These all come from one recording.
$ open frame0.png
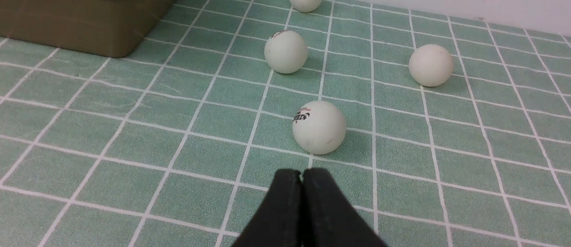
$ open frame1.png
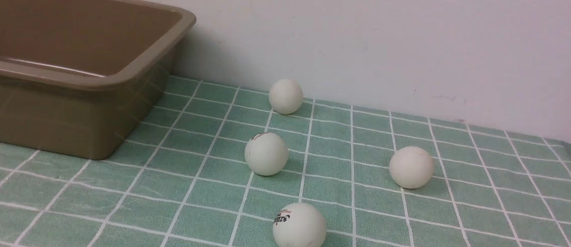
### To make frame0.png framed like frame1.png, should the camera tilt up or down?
Up.

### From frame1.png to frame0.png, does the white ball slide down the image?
No.

